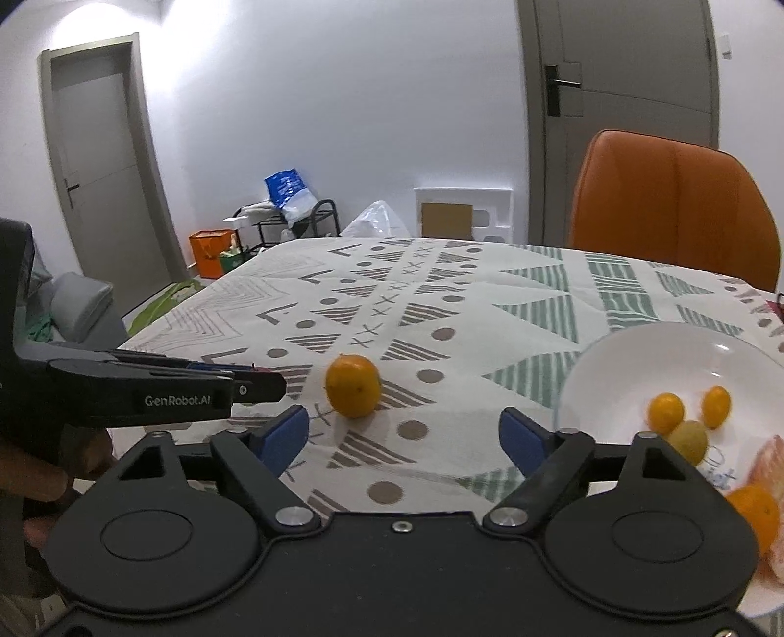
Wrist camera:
Q: Does the orange at (x=352, y=377) measure less than 2 cm from side to side?
A: no
Q: Okay, the white plate at (x=611, y=385) versus the yellow-green fruit at (x=690, y=436): which one's closer to the camera?
A: yellow-green fruit
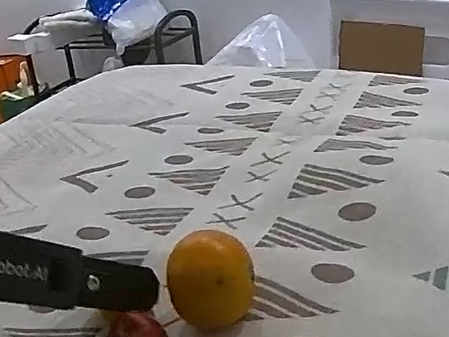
Q: Does the small orange fruit at (x=209, y=268) measure less than 2 cm from side to side?
A: no
Q: Okay, the small orange fruit at (x=209, y=268) versus the cloth at (x=398, y=212): which one's closer to the camera?
A: small orange fruit
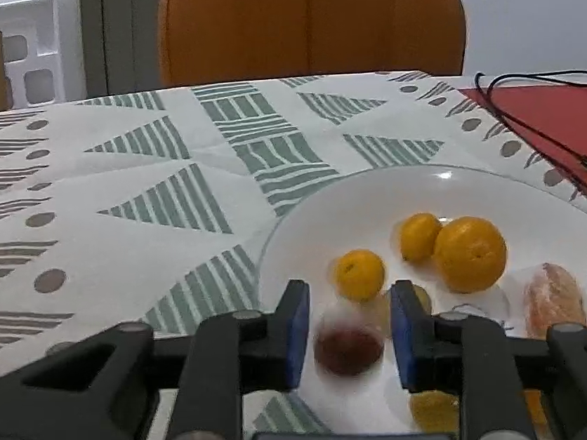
Q: Does the small fruit at (x=469, y=252) measure less than 2 cm from side to side?
A: no
